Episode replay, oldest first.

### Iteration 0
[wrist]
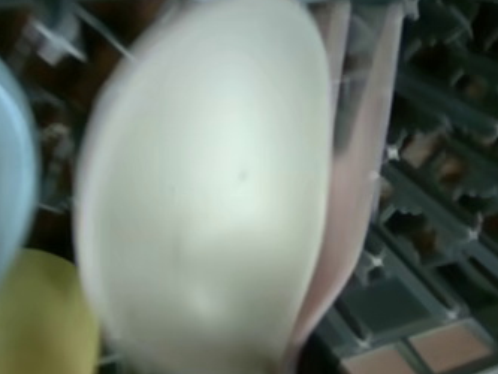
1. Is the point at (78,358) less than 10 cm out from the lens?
no

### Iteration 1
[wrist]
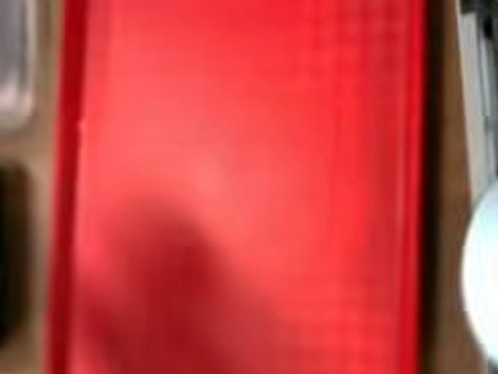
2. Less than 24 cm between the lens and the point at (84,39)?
no
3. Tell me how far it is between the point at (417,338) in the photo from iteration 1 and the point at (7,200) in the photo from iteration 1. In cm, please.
37.3 cm
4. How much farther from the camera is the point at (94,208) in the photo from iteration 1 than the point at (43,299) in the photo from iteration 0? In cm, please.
35.9 cm
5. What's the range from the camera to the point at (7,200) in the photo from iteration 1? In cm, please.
59.5 cm
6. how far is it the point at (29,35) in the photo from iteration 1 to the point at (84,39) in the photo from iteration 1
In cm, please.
5.8 cm
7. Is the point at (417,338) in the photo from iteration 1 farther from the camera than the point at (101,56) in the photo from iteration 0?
yes
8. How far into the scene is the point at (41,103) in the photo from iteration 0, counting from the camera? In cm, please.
20.3 cm
